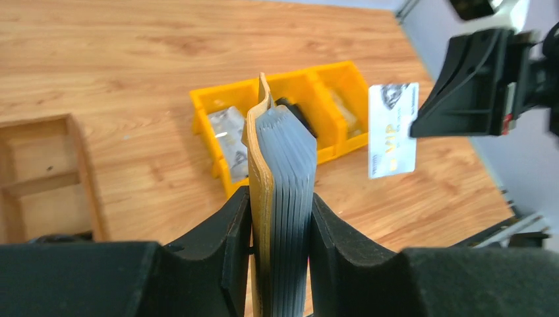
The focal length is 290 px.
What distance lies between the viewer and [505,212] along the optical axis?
70.3 centimetres

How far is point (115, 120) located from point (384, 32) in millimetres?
774

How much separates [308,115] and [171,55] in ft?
0.985

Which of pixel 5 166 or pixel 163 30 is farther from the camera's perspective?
pixel 163 30

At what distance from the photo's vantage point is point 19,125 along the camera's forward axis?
380 mm

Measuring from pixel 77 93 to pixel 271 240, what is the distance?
51.7 cm

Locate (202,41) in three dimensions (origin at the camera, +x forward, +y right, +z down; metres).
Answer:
(0.603, -0.174, -0.254)

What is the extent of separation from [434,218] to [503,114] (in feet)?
1.338

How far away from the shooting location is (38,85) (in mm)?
452

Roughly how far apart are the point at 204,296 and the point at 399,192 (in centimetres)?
61.2

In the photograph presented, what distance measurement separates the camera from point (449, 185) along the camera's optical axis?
2.217ft

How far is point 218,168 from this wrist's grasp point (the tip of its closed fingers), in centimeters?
32.4

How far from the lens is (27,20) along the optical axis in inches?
19.35

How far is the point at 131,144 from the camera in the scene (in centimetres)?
46.4

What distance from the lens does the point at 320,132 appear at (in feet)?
1.884

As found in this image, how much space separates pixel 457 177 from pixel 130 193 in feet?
2.330

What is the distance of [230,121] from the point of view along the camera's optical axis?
51.6cm

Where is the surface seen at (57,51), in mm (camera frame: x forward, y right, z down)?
(486, -392, -189)

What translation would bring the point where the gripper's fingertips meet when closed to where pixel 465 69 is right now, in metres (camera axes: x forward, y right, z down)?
(0.120, 0.174, -0.106)

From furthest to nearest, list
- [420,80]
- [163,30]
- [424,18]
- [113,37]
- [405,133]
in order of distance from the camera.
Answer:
[424,18]
[420,80]
[163,30]
[113,37]
[405,133]

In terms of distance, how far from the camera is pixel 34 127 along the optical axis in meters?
0.394

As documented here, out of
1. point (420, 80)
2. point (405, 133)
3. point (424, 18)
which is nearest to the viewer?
point (405, 133)

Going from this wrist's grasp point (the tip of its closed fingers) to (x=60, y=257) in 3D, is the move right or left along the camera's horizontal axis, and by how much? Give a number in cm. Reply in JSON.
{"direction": "left", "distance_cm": 2.6}

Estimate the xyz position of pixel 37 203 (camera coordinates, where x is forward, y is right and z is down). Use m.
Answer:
(0.385, -0.338, 0.057)

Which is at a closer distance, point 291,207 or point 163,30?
point 291,207

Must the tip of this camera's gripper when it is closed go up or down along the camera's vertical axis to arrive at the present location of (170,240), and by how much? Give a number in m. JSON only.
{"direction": "down", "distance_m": 0.099}

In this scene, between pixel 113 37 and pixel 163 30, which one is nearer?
pixel 113 37
